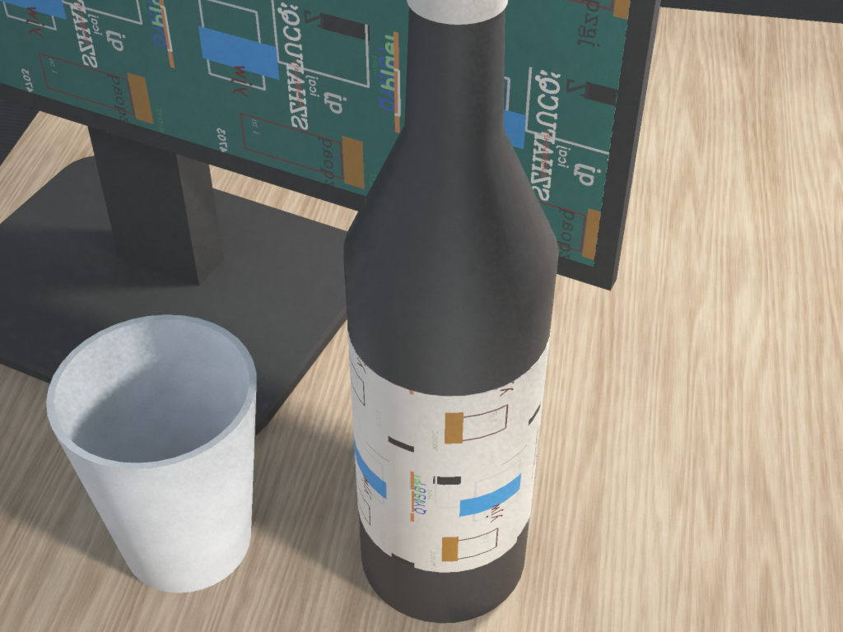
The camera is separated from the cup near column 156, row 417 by 540 mm.
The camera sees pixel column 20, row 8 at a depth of 566 mm.
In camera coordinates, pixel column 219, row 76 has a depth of 536 mm.
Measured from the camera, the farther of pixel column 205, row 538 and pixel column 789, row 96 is pixel column 789, row 96.
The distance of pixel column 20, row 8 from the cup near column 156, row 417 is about 207 mm.
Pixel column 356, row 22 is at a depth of 482 mm.
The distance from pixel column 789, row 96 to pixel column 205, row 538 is 524 mm.
